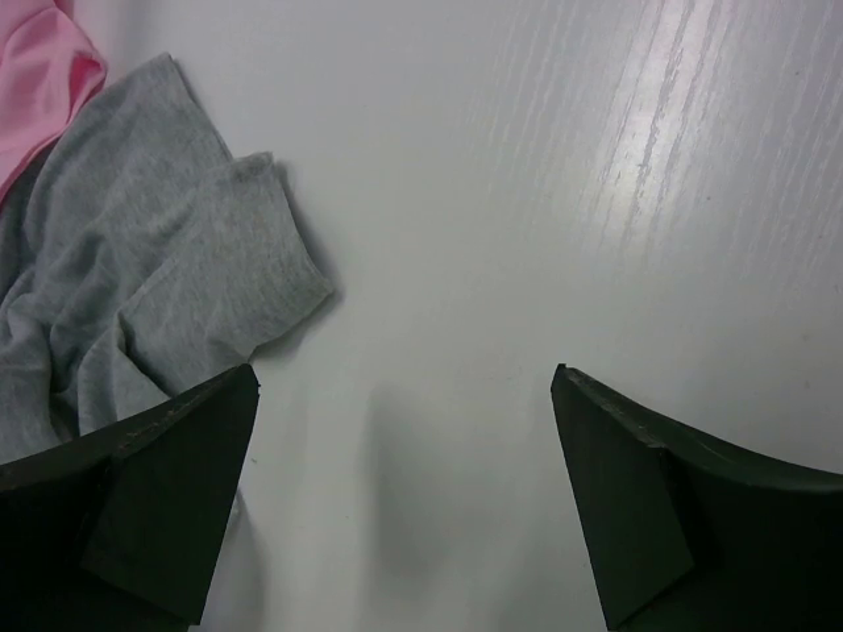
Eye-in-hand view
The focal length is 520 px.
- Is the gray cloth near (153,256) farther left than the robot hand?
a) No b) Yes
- b) Yes
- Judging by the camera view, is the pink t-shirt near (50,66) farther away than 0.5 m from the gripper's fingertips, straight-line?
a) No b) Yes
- a) No
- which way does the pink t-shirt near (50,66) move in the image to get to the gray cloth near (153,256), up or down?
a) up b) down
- b) down
